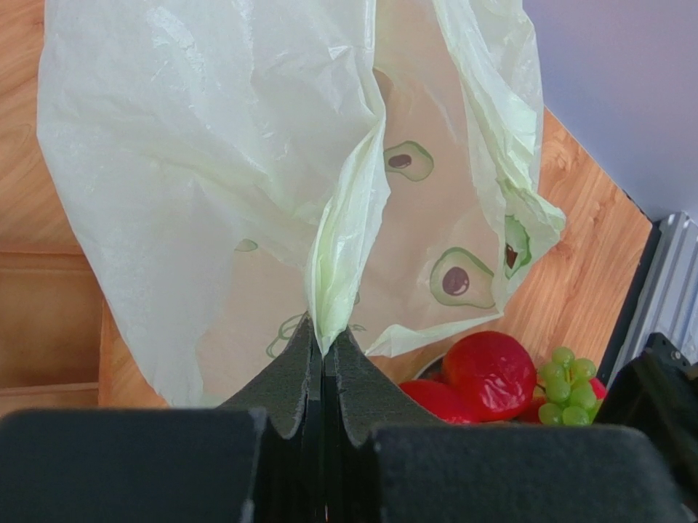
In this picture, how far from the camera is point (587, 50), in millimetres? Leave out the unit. 602
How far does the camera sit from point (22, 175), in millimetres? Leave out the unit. 329
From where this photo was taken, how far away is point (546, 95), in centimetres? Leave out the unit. 66.8
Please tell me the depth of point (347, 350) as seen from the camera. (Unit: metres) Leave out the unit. 0.111
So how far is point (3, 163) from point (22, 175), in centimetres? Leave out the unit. 1.4
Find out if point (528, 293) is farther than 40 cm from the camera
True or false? True
